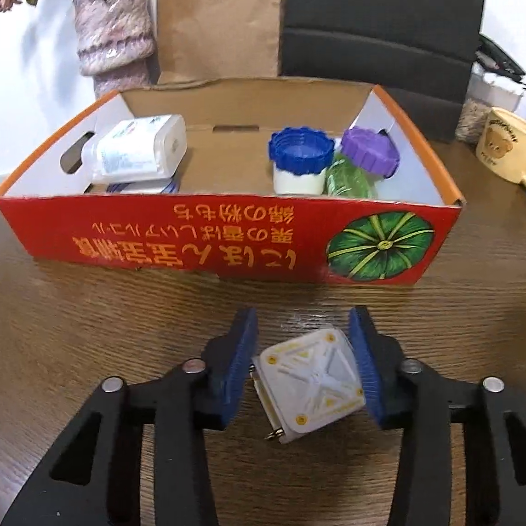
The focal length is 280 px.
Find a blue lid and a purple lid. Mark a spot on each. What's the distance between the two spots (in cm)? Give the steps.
Blue lid: pixel (300, 151), depth ≈ 21.3 cm
Purple lid: pixel (368, 149), depth ≈ 20.2 cm
Difference in the image plane ≈ 5.2 cm
Depth difference = 21.3 - 20.2 = 1.1 cm
Total distance = √(difference in the image plane² + depth difference²) = √(5.2² + 1.1²) = 5.3 cm
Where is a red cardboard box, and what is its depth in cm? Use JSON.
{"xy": [225, 224], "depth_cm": 13.5}
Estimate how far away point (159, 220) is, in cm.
13.2
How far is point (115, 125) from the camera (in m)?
0.201
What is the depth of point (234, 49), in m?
0.320
